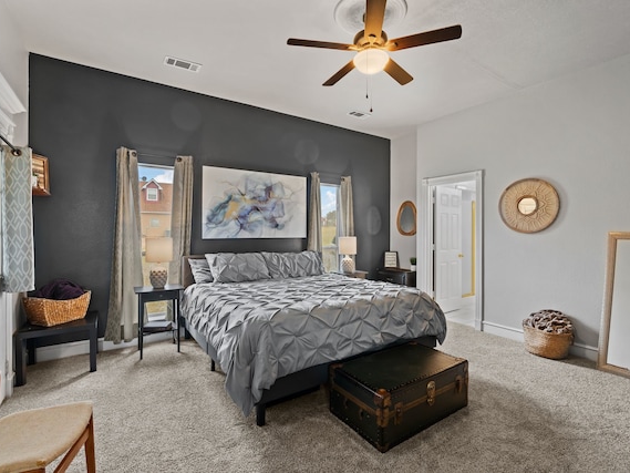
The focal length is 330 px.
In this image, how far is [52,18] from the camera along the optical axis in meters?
2.94

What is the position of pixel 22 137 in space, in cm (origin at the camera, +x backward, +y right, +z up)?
(-338, -292, 99)

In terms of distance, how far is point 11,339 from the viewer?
9.66 feet

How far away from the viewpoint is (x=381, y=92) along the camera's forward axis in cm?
432

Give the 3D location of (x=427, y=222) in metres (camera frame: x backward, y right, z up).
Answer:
(-5.50, 1.87, 0.24)

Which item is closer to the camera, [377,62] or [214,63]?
[377,62]

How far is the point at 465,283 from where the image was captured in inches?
272

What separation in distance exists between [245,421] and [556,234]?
12.8 feet

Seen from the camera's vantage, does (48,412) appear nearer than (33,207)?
Yes

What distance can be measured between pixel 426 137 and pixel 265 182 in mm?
2727

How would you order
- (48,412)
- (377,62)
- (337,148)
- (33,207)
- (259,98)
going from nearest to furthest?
(48,412) → (377,62) → (33,207) → (259,98) → (337,148)

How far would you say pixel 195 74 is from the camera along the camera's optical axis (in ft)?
12.8

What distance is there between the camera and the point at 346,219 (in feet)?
19.2

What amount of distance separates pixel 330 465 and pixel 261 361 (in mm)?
735

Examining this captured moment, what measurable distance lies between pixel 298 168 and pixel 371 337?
3334mm

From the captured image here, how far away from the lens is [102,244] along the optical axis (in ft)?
12.8

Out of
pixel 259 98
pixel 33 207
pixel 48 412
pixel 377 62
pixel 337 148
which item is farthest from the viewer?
pixel 337 148

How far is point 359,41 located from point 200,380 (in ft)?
10.2

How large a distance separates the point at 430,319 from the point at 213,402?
205 cm

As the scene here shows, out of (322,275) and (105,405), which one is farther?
(322,275)

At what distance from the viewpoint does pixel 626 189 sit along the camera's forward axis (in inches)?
132

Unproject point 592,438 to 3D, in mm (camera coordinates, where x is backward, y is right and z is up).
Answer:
(-2184, 1844, -1335)

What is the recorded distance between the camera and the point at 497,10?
2687 millimetres
